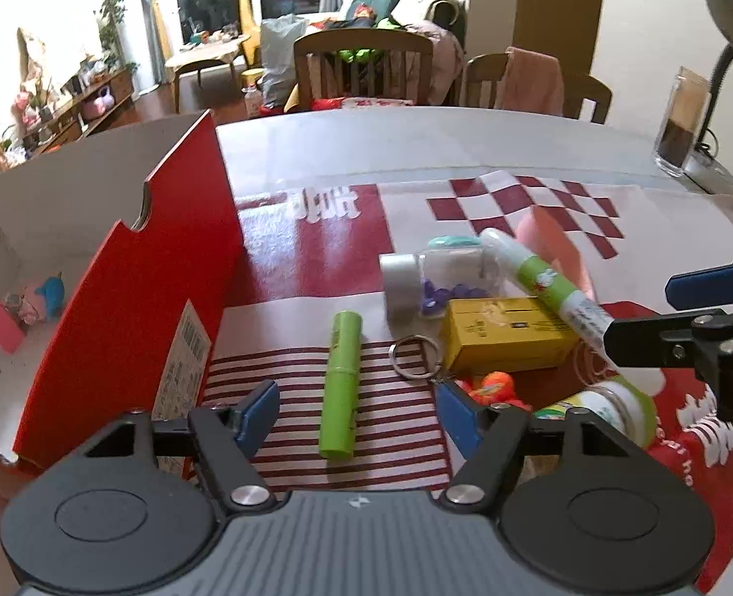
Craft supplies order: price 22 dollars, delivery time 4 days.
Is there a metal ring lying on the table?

Yes, there is.

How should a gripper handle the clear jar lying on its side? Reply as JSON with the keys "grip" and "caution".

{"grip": "close gently around the middle of the jar", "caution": "it may roll, so keep it steady while lifting"}

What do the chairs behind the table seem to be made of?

Wood

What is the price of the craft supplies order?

22 dollars

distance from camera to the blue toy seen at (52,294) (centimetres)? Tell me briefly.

The depth is 20.4 centimetres.

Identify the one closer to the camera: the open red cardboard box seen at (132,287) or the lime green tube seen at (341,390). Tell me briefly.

The nearer one is the open red cardboard box.

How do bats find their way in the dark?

Many bats make high-pitched sounds and listen for the echoes.

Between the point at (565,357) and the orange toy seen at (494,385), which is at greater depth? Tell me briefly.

The farther one is the point at (565,357).

